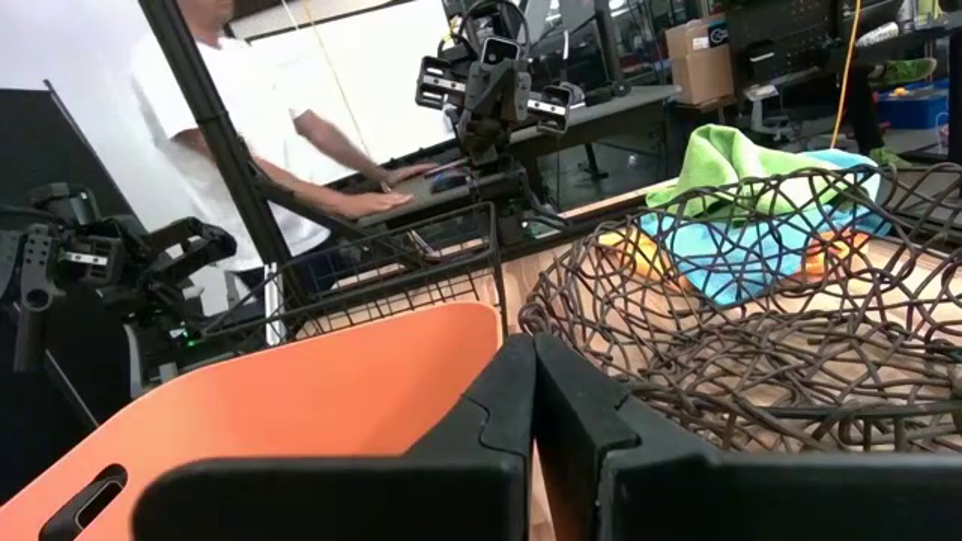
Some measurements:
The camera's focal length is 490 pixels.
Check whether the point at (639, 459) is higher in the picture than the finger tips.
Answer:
No.
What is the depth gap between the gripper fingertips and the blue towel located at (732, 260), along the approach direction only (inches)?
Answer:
14.0 in.
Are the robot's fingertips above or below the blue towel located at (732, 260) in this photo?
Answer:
Below.
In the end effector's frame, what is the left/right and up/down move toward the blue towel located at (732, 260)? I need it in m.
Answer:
Right: 0.226 m and down: 0.101 m.
